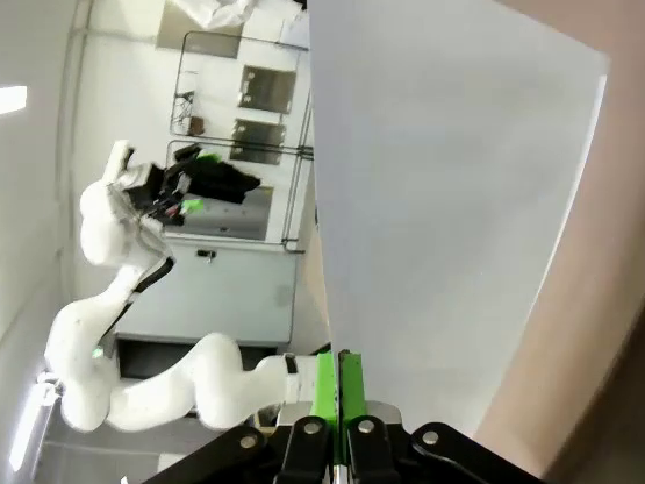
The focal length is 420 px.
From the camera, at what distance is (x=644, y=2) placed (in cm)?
20.5

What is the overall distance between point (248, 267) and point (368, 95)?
485.4 cm

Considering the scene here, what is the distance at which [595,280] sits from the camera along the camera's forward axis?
26.1 cm

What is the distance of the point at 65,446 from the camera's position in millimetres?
3015

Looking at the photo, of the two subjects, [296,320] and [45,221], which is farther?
[296,320]

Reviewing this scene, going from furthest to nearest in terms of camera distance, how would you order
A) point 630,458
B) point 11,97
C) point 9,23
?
point 11,97, point 9,23, point 630,458

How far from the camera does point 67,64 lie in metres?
3.36

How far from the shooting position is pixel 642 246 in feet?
0.73

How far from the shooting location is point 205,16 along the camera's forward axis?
5.938 ft

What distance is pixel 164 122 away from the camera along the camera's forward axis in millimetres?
4091

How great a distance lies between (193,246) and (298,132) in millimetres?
1751

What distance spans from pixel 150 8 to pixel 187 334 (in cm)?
383.3

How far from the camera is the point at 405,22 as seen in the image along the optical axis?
13.1cm

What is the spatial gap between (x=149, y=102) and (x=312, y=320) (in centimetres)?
285.8

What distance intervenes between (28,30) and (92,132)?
1.66 metres

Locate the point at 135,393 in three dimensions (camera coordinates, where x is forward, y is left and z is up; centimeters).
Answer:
(86.3, 43.6, -34.8)

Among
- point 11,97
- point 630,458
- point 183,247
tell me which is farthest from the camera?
point 183,247

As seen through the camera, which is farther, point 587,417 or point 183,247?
point 183,247

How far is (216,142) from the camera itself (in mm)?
4295

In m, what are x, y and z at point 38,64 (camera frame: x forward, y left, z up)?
(2.703, 2.369, 1.481)

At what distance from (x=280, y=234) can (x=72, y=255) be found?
247.2 centimetres

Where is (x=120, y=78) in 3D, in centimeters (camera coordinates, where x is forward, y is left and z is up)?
(379.8, 211.3, 170.2)

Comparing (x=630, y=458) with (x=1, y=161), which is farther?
(x=1, y=161)
